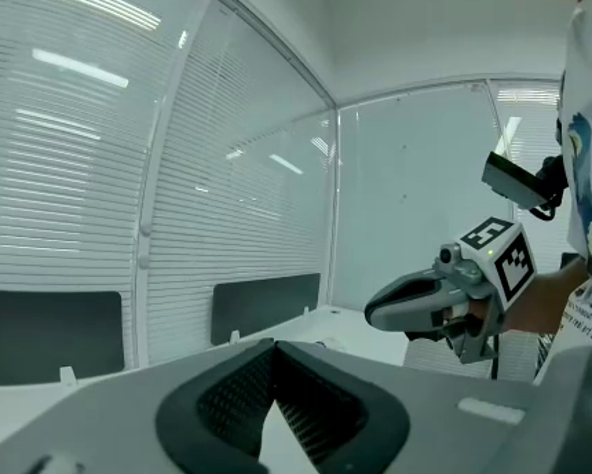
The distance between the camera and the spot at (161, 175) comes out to 21.2 inches.
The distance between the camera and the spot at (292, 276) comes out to 41.5 inches.
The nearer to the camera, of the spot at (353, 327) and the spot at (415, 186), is the spot at (353, 327).
